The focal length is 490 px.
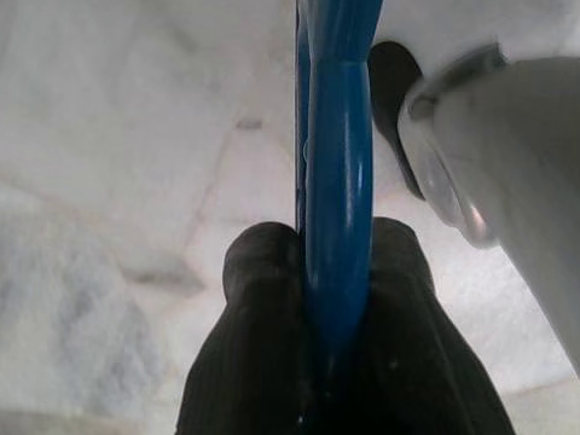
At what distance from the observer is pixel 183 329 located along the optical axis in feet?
2.22

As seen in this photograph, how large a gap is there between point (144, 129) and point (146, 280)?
206 mm

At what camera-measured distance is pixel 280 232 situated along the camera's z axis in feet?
0.28

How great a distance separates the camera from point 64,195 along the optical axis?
648 mm

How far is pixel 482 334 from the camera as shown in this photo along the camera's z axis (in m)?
0.64

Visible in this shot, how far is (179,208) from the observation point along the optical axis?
2.092ft

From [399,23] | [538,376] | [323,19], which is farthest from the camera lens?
[538,376]

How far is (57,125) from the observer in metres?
0.63

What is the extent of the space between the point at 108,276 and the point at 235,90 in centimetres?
31.1

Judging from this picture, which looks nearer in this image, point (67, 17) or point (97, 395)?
point (67, 17)

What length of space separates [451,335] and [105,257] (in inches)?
26.05

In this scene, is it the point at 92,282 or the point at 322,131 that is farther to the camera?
the point at 92,282

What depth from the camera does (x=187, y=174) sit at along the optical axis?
2.055 feet

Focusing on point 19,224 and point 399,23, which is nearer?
point 399,23

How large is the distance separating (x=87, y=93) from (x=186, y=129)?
0.446 feet

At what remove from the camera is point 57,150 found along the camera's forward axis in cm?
63.5

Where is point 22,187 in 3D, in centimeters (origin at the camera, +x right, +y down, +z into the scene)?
(-36.5, -4.0, 65.1)

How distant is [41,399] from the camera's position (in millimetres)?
729

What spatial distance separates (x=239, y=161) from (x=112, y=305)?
0.912 ft

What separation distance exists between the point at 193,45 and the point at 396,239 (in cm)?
56.4

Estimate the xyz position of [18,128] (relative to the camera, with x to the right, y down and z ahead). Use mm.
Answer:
(-359, -117, 633)

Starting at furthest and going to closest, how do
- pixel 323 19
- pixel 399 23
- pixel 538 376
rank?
pixel 538 376
pixel 399 23
pixel 323 19

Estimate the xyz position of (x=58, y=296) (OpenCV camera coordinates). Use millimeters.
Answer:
(-332, 114, 684)
